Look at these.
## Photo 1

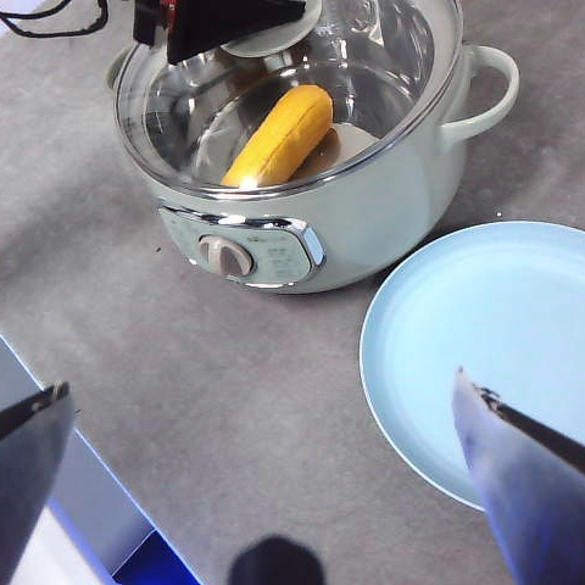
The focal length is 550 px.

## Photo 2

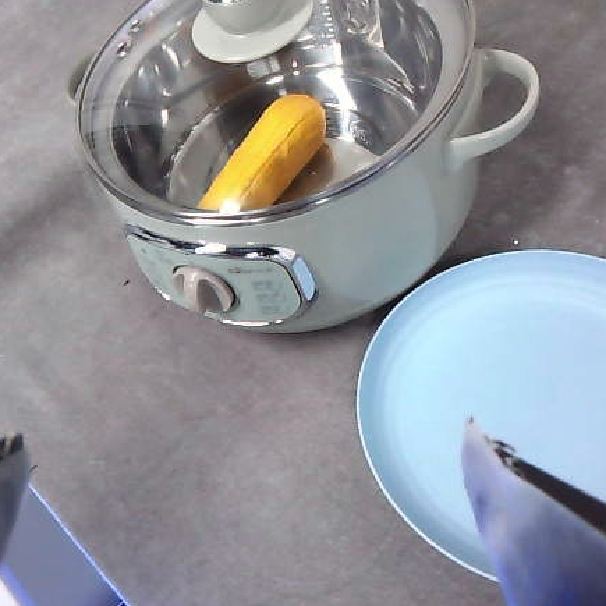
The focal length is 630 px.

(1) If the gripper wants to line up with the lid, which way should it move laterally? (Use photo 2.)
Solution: left
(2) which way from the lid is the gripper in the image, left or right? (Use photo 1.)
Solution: left
